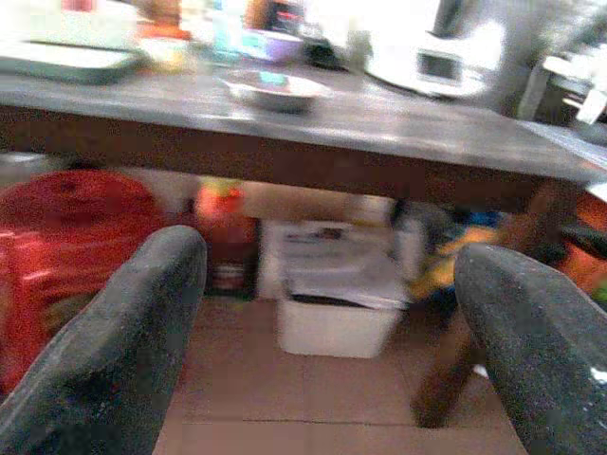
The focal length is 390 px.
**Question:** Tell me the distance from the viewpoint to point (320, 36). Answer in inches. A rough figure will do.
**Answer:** In this image, the depth of point (320, 36) is roughly 39 in.

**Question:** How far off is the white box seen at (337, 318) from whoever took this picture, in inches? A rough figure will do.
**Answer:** The distance between the lens and the white box seen at (337, 318) is 38 in.

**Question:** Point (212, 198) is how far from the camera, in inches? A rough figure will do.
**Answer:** The camera is separated from point (212, 198) by 43 in.

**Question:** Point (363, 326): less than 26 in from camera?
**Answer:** nope

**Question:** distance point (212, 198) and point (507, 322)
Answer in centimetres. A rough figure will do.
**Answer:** The actual distance between point (212, 198) and point (507, 322) is close to 107 cm.

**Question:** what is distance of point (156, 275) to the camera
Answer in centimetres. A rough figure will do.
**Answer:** From where the picture was taken, point (156, 275) is about 7 cm away.

